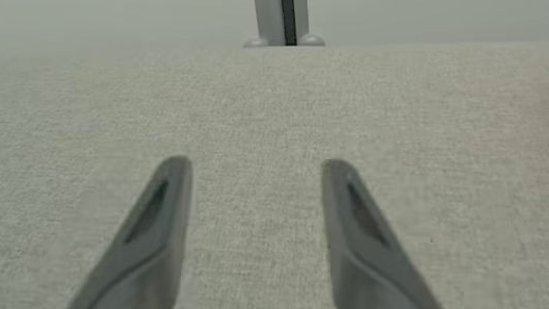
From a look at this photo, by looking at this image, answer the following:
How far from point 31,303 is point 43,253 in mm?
27

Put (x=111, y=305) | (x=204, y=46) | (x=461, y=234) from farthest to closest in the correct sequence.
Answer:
(x=204, y=46), (x=461, y=234), (x=111, y=305)

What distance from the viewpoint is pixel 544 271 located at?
0.193 m

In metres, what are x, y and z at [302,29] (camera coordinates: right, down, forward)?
(0.037, -0.174, 0.706)

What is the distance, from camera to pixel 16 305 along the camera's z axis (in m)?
0.203

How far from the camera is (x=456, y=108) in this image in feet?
0.963

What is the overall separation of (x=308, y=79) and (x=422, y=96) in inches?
3.02

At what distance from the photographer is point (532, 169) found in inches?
9.51

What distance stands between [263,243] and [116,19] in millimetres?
604

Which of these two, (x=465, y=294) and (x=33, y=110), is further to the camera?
(x=33, y=110)

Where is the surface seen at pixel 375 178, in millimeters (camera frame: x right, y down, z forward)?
(48, 11, 245)

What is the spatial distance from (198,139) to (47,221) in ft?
0.295

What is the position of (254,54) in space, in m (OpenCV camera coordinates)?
(-0.017, -0.081, 0.411)

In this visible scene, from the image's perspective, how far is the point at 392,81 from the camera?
332mm

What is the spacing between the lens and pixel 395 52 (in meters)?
0.387

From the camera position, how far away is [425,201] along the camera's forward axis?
0.229 m

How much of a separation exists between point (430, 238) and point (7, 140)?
0.253m

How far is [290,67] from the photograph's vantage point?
0.372 m

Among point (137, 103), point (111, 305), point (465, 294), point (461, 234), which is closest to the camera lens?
point (111, 305)

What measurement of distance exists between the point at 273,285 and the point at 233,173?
7.5 cm

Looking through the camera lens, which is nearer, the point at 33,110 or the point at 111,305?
the point at 111,305

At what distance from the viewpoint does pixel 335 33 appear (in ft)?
2.308
